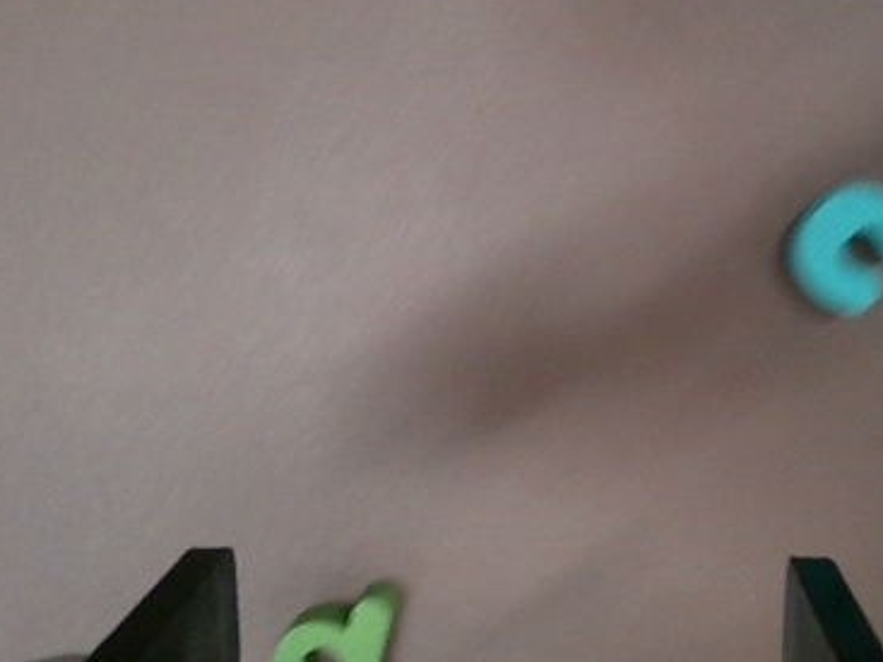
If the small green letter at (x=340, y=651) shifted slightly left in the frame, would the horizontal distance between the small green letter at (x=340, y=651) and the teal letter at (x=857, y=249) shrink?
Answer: no
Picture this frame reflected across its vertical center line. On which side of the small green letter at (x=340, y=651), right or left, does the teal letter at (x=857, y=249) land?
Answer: left
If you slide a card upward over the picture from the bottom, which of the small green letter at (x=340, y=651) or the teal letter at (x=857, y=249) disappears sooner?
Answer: the small green letter
